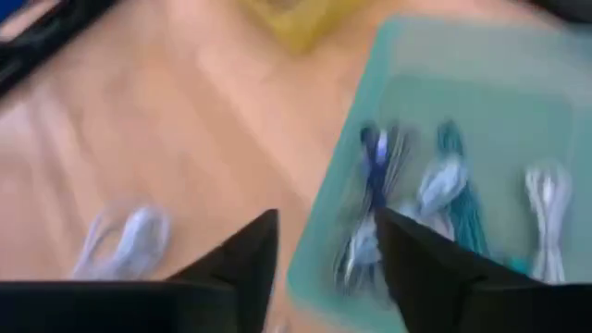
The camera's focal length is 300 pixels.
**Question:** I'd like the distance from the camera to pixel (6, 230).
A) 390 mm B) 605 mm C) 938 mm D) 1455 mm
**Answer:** A) 390 mm

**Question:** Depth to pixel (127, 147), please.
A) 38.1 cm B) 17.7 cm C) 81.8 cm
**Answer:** A) 38.1 cm

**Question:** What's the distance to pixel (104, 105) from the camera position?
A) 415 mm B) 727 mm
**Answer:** A) 415 mm

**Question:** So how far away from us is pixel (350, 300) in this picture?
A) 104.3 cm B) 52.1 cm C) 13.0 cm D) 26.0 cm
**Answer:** D) 26.0 cm

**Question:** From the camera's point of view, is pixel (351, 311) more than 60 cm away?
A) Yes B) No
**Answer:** B) No

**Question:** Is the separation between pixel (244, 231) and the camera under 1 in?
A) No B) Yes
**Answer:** A) No

